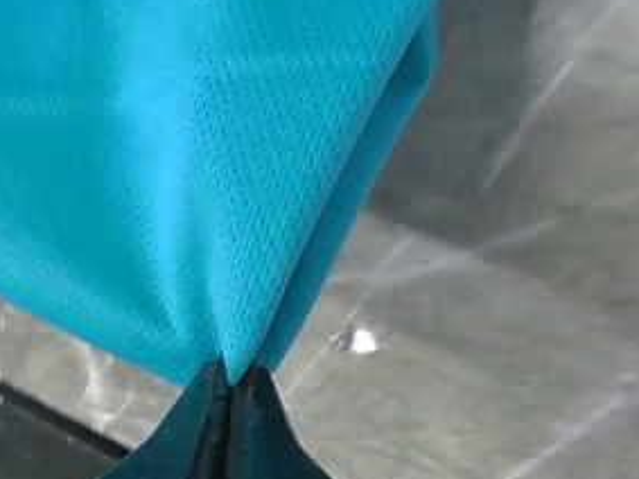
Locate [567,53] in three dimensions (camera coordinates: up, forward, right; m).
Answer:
(0.032, 0.158, 0.043)

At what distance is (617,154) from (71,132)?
9.8 cm

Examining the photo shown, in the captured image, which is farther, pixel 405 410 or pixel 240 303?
pixel 405 410

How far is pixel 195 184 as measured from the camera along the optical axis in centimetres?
14.2

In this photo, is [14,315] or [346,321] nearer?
[346,321]

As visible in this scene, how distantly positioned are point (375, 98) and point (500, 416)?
0.09 metres

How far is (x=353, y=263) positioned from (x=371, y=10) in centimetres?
7.1

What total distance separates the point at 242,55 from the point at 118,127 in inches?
1.19

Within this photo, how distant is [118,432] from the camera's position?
26.1cm

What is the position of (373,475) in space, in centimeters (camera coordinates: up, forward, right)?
(-5.9, 22.1, 1.3)

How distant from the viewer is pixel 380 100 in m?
0.15

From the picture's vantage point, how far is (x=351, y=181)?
0.483 feet

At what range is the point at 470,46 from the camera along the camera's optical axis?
0.17 metres

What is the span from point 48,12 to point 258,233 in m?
0.07

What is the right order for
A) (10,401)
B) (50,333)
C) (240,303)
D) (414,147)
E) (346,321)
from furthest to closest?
(10,401) → (50,333) → (346,321) → (414,147) → (240,303)

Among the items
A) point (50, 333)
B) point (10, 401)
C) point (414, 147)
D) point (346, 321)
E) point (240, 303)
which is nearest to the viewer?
point (240, 303)

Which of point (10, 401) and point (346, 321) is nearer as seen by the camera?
point (346, 321)

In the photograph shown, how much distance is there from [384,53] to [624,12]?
43 mm

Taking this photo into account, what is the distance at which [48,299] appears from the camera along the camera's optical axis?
6.26 inches

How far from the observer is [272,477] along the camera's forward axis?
0.302 ft

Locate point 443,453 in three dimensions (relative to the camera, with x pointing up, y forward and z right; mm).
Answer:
(-50, 208, 29)

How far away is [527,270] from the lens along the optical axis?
17.9cm

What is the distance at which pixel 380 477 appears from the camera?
0.22 m
